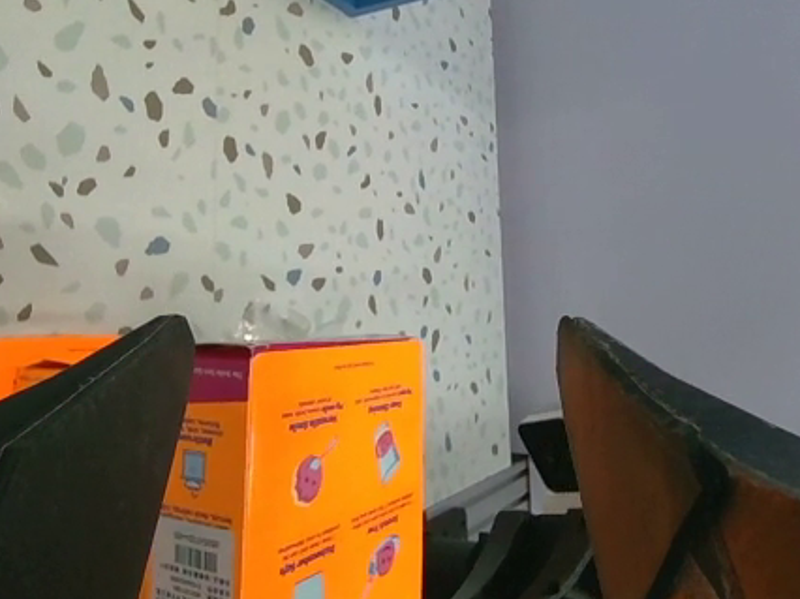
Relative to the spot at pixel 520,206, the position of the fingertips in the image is lower.
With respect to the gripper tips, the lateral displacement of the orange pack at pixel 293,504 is 3 cm left.
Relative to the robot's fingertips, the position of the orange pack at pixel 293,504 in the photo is lower.
